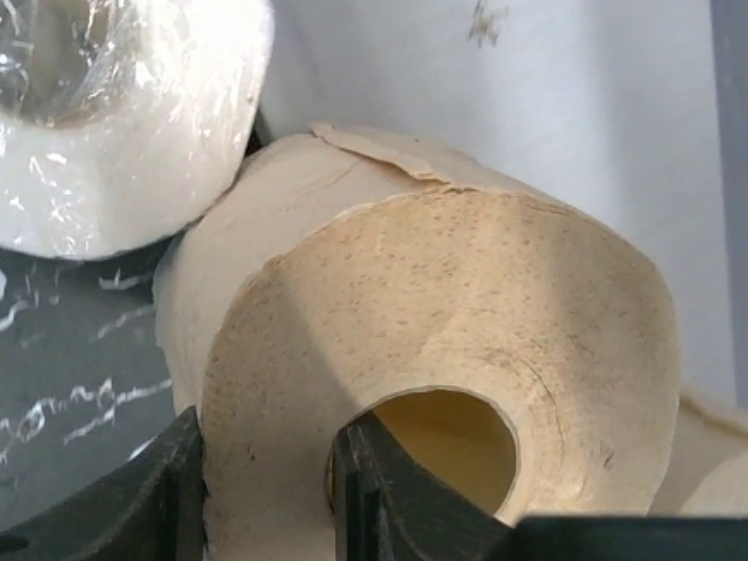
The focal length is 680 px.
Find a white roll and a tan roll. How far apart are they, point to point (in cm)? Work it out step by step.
White roll: at (38, 88), depth ≈ 15.6 cm
Tan roll: at (370, 267), depth ≈ 11.7 cm
Gap across the image ≈ 8.7 cm
Depth gap = 15.6 - 11.7 = 3.9 cm
Distance = √(gap across the image² + depth gap²) = √(8.7² + 3.9²) = 9.5 cm
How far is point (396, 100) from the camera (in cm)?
23.9
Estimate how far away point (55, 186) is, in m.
0.162
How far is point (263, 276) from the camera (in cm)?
11.5
